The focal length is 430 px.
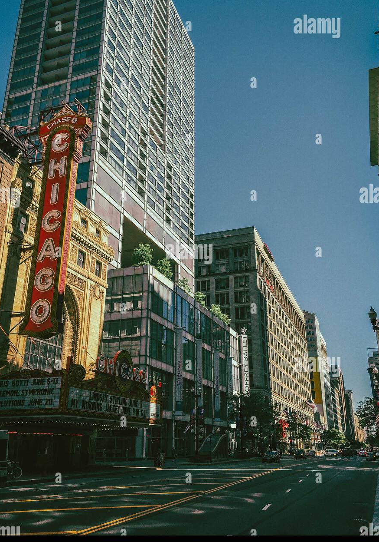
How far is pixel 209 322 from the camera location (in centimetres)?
7059

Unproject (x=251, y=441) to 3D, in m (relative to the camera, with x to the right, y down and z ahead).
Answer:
(11.50, 31.63, 79.63)

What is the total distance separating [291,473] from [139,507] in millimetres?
19681

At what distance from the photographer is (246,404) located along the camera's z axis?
2630 inches

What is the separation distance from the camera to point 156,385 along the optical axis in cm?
3873

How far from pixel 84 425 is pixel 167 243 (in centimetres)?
4758

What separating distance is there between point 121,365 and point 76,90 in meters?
49.6

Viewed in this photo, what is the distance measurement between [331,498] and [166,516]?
8299mm

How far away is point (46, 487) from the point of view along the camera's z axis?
20.1 metres

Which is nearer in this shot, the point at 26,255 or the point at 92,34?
the point at 26,255

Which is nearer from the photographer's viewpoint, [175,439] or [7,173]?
[7,173]

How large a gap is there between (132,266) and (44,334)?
26.2m

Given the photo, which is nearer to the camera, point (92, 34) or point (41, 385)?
point (41, 385)

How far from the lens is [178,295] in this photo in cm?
5998

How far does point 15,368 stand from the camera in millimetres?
28771

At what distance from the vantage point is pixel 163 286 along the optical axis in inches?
2192

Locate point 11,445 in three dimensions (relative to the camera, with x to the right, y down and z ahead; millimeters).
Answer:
(-11880, 11648, 28500)

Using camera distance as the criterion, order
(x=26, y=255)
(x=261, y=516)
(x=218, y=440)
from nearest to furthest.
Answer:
(x=261, y=516) → (x=26, y=255) → (x=218, y=440)

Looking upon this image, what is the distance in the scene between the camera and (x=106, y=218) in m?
58.4

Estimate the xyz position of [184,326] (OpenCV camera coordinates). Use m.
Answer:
(-0.77, 7.78, 60.19)

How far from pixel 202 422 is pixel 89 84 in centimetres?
5134

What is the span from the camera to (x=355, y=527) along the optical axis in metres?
10.8

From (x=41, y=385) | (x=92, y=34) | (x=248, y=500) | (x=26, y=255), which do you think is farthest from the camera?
(x=92, y=34)
